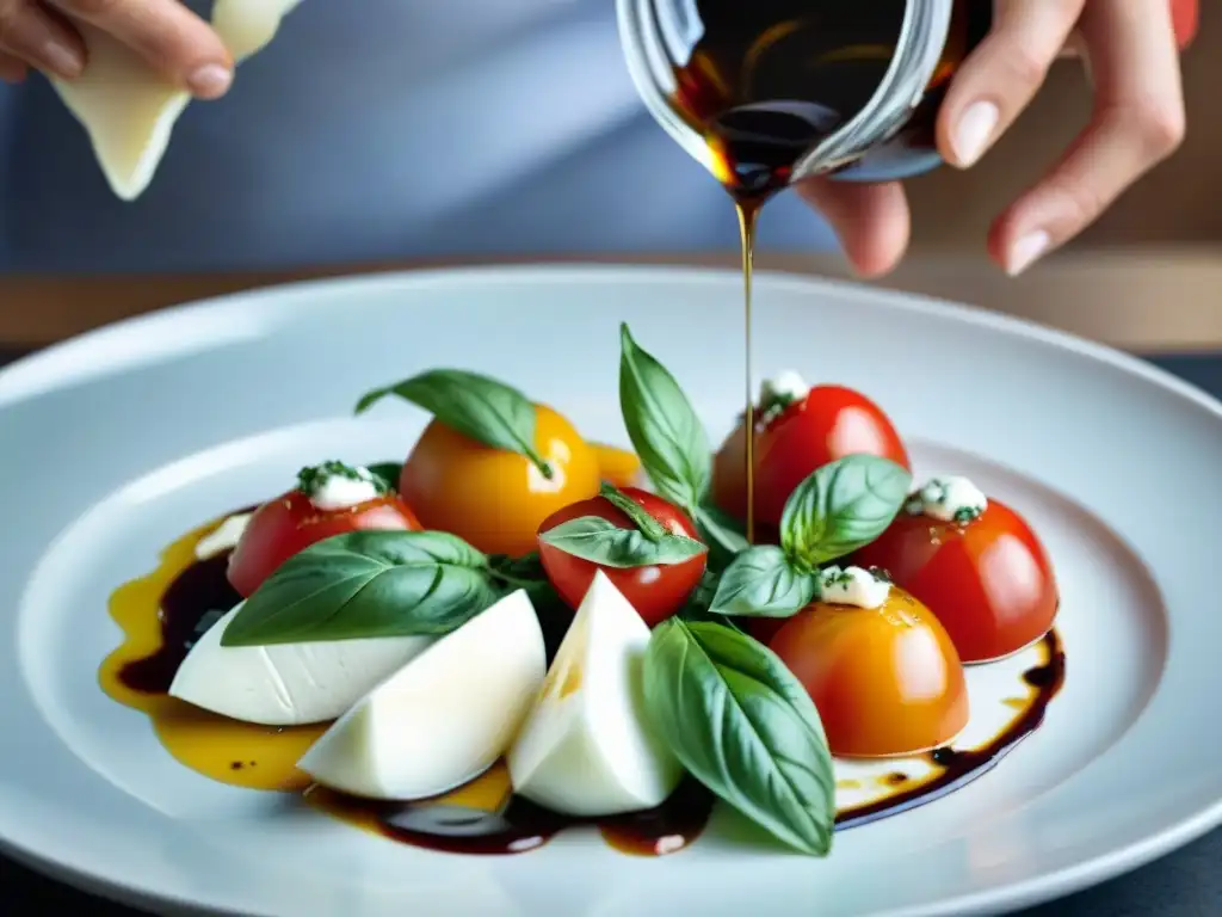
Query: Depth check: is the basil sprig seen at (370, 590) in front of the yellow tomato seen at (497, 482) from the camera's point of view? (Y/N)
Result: Y
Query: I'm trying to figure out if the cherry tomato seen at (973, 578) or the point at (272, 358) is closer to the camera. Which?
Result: the cherry tomato seen at (973, 578)
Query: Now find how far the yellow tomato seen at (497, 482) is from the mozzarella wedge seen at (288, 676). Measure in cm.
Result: roughly 7.7 centimeters
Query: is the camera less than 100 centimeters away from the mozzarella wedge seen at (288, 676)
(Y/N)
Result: Y
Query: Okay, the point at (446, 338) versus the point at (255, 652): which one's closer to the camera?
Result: the point at (255, 652)
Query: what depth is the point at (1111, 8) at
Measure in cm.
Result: roughly 51.8 centimeters
